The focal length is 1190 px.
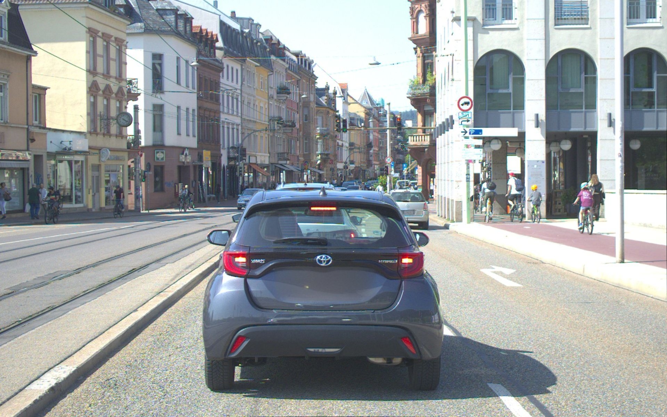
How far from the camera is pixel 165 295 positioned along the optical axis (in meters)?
15.3

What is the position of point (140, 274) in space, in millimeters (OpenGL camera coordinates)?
(-3235, -1172, -20194)

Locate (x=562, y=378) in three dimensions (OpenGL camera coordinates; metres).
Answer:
(1.87, -1.40, -9.63)

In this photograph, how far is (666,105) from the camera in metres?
47.3

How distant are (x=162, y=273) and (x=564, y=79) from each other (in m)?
31.1

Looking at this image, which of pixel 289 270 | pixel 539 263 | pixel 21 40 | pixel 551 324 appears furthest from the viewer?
pixel 21 40

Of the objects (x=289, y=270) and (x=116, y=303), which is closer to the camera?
(x=289, y=270)

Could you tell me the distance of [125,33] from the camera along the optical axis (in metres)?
74.4

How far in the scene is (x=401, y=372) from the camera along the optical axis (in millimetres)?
8872

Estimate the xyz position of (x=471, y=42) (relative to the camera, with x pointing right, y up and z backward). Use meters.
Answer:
(5.56, 6.38, -47.25)

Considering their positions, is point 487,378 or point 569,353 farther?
point 569,353

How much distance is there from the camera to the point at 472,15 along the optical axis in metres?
47.3

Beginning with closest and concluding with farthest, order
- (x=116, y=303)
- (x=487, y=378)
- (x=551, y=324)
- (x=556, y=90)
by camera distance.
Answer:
1. (x=487, y=378)
2. (x=551, y=324)
3. (x=116, y=303)
4. (x=556, y=90)

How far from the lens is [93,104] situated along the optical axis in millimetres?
69133

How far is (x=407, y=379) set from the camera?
9.22 m

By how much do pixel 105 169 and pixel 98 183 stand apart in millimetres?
1704

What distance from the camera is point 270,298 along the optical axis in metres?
8.37

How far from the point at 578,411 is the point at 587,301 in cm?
807

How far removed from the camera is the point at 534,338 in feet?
40.3

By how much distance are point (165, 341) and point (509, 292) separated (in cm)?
737

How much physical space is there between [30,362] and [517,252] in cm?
1908

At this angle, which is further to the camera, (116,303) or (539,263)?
(539,263)

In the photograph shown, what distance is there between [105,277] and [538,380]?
36.1 feet
